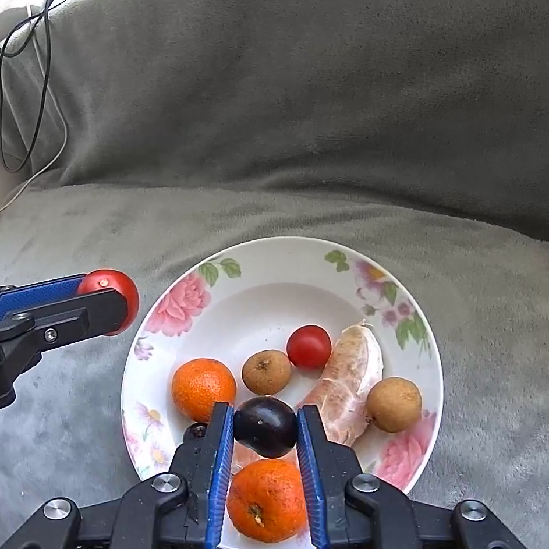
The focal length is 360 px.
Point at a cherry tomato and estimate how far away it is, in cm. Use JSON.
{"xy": [308, 346], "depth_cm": 19.3}
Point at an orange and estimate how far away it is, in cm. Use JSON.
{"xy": [201, 383], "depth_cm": 18.6}
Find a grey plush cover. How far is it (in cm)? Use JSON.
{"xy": [512, 91], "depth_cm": 12.6}
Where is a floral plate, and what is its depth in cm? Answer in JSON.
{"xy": [240, 304], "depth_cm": 22.4}
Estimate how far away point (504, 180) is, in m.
0.183
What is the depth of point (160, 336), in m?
0.217
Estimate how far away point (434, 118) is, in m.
0.171
